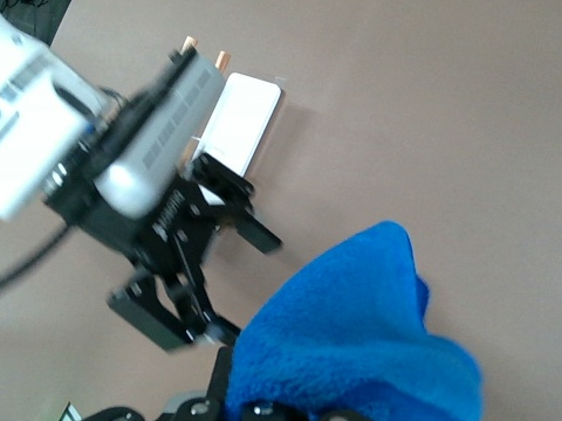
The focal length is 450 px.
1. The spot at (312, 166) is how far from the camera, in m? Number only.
0.624
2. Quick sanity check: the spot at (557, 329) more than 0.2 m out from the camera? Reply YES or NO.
YES
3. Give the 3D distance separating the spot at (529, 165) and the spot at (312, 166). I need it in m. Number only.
0.264
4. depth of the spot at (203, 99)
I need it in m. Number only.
0.310
